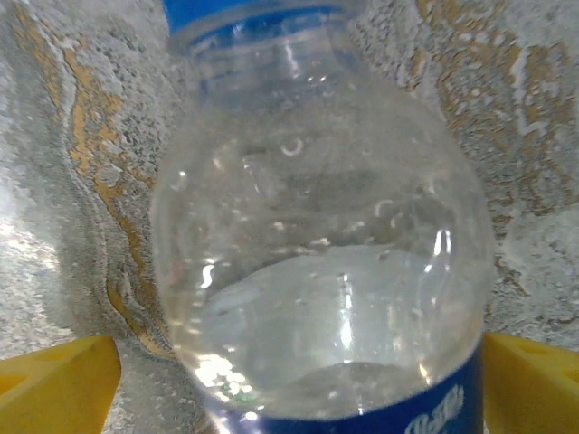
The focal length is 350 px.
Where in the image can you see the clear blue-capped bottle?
(321,272)

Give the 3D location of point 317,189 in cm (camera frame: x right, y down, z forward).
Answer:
(0.6, -0.7, 8.2)

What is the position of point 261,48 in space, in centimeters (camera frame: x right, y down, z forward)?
(-0.7, -3.8, 7.9)

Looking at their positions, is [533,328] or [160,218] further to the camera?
[533,328]

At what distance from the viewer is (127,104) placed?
0.263 ft

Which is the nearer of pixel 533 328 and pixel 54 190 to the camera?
pixel 54 190

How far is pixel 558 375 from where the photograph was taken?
0.067m

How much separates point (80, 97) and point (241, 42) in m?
0.038

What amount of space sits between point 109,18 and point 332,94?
0.166 feet

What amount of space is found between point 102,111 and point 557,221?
0.433ft

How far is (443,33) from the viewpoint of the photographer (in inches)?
3.32

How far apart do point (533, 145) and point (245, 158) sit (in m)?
0.081

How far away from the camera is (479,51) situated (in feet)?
0.286

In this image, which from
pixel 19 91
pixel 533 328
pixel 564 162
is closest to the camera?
pixel 19 91

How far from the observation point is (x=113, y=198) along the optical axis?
3.43 inches

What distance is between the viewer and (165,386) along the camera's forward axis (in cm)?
10.9

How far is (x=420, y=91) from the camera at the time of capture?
89 millimetres

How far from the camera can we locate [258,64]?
0.262ft
